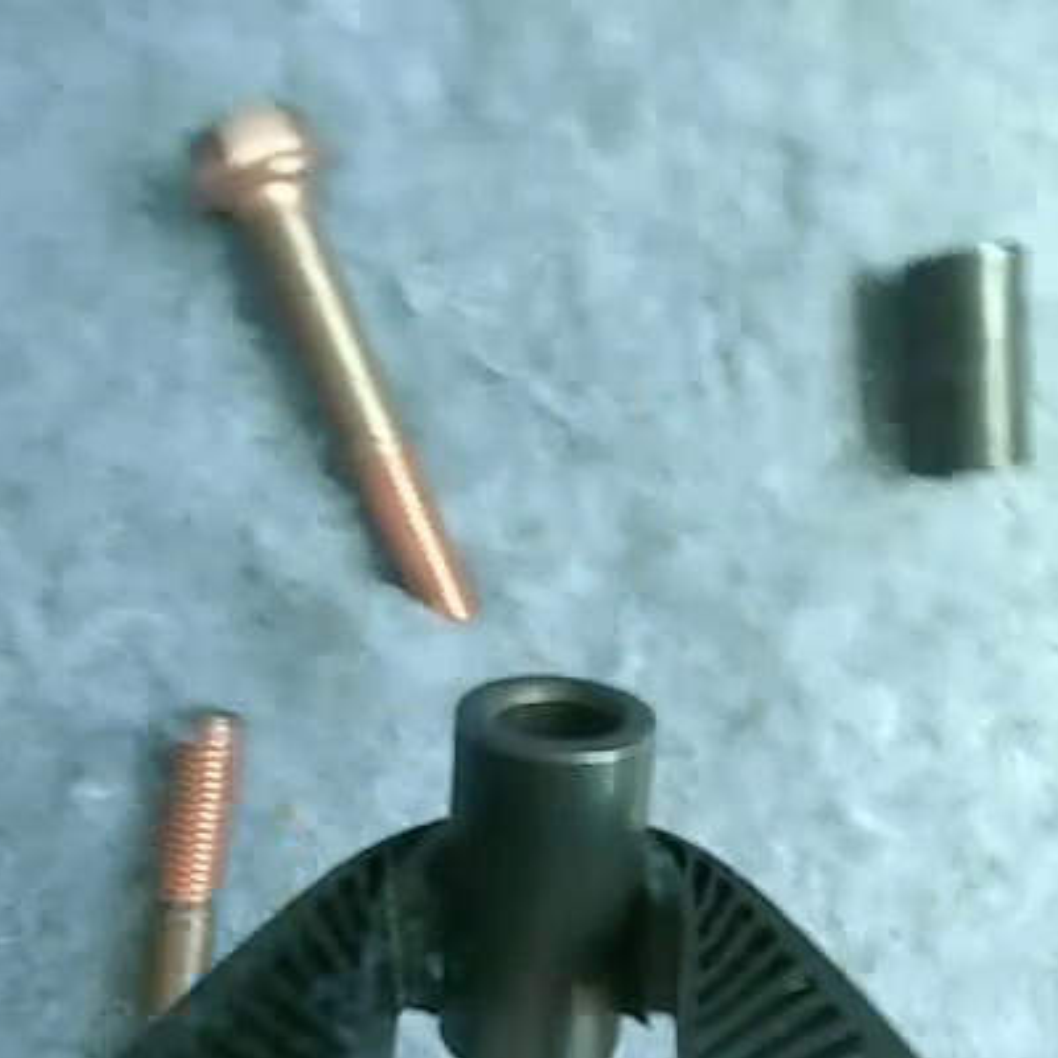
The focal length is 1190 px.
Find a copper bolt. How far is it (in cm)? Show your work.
Position in the image: (257, 160)
Opposite edges: (227, 117), (454, 547)
Apparent size = sqrt((454 - 227)^2 + (547 - 117)^2) = 486 px
True size: about 6.4 cm
Depth = focal length * true size / apparent size = 1190 * 6.4 / 486 = 15.7 cm
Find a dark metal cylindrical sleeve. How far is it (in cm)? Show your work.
Position in the image: (538, 860)
Opposite edges: (438, 871), (639, 889)
Apparent size = sqrt((639 - 438)^2 + (889 - 871)^2) = 202 px
True size: about 1.9 cm
Depth = focal length * true size / apparent size = 1190 * 1.9 / 202 = 11.2 cm
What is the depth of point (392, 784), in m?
0.184
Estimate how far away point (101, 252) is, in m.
0.162
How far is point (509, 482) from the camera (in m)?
0.180
